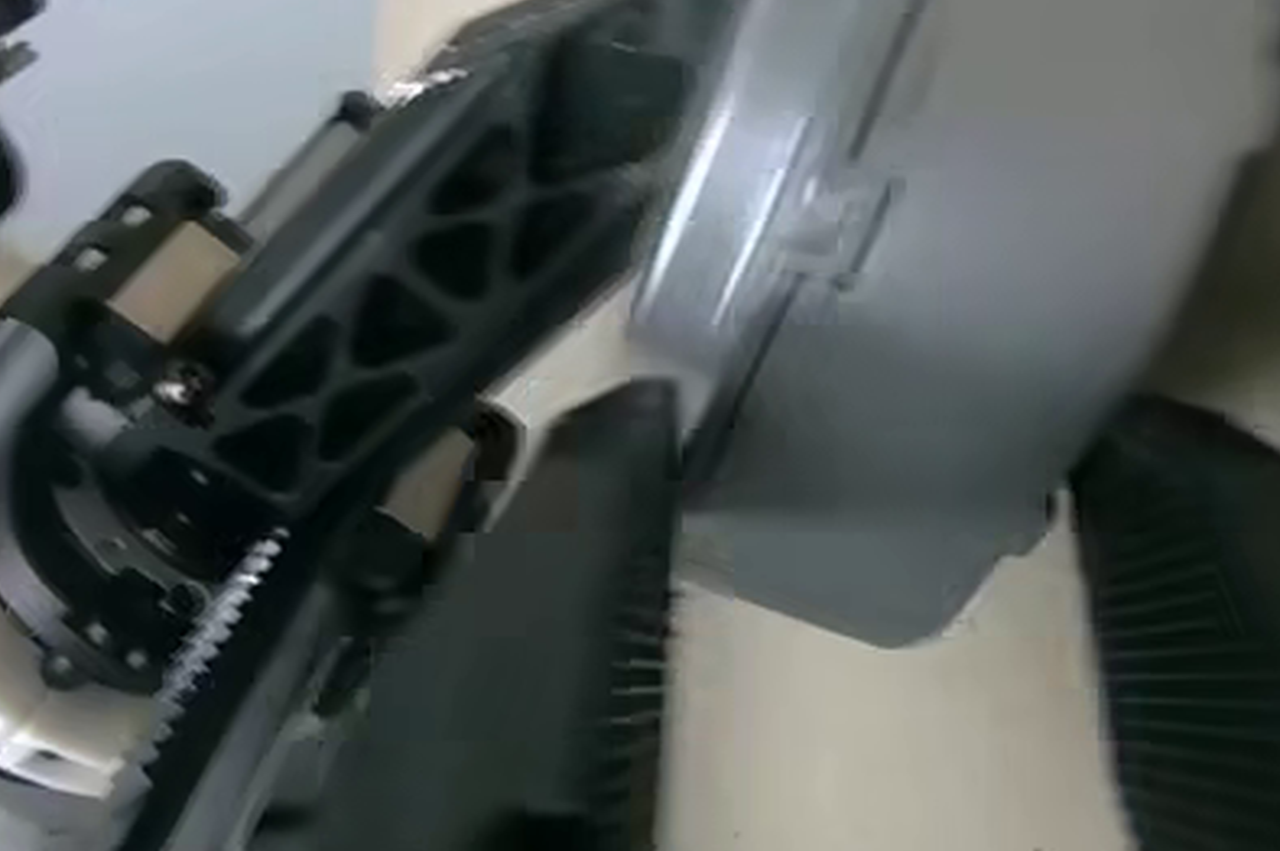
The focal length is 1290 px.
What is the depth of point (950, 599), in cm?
9.4
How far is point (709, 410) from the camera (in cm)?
8.5
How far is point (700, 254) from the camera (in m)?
0.086
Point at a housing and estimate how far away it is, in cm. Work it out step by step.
Pixel: (1060, 112)
Opposite edges: (731, 53), (1197, 260)
Span in the image = √((1197 - 731)² + (260 - 53)²) = 510 px
Physical span ≈ 3.2 cm
Distance from the camera = focal length × physical span / span in the image = 1290 × 3.2 / 510 = 8.1 cm
